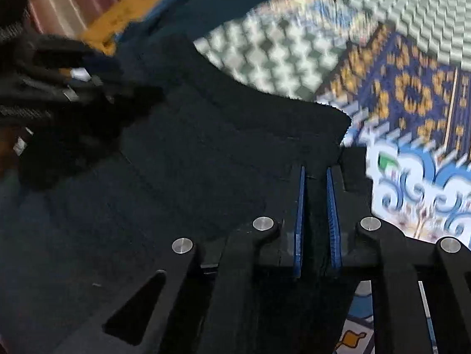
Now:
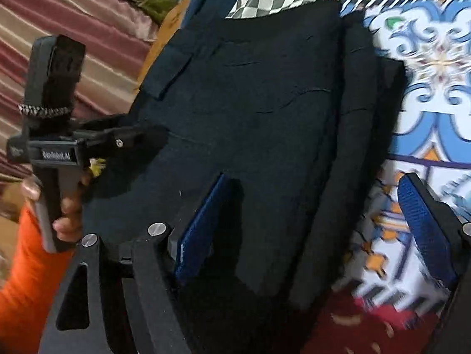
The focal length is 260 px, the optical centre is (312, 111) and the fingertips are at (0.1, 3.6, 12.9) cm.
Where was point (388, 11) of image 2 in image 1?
[385, 145]
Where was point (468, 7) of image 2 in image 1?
[460, 176]
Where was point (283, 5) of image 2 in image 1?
[275, 71]
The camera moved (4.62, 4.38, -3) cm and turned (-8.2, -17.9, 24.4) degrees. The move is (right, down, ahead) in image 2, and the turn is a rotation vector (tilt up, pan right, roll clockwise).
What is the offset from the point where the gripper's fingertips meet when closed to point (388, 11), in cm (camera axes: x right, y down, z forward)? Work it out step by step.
Match in image 1: (385, 145)
Lens distortion: large, but it has little effect on this depth
Without the rotation = (385, 145) rotated by (8.2, 17.9, -24.4) degrees = (483, 53)
Parallax in x = 483 − 388 = 95 px
Pixels from centre = 483 − 312 = 171 px
Depth = (focal length × move right − pixels from centre × move ahead) ÷ parallax = (260 × 4.62 − 171 × (-3)) ÷ 95 = (1201.2 − (-513)) ÷ 95 = 1714.2 ÷ 95 = 18.0 cm
Right of the camera ≈ 5.8 cm
Down from the camera ≈ -7.5 cm
Offset = (right, down, depth) − fingertips = (5.8, -7.5, 18.0) − (0.1, 3.6, 12.9) = (5.7, -11.1, 5.1) cm
Between the fingers? no
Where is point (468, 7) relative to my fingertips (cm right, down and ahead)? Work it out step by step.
Match in image 1: (460, 176)
Lens distortion: large, but it has little effect on this depth
Without the rotation = (460, 176) rotated by (8.2, 17.9, -24.4) degrees = (603, 46)
Parallax in x = 603 − 468 = 135 px
Pixels from centre = 603 − 312 = 291 px
Depth = (focal length × move right − pixels from centre × move ahead) ÷ parallax = (260 × 4.62 − 291 × (-3)) ÷ 135 = (1201.2 − (-873)) ÷ 135 = 2074.2 ÷ 135 = 15.4 cm
Right of the camera ≈ 11.5 cm
Down from the camera ≈ -7.6 cm
Offset = (right, down, depth) − fingertips = (11.5, -7.6, 15.4) − (0.1, 3.6, 12.9) = (11.4, -11.2, 2.5) cm
Between the fingers? no
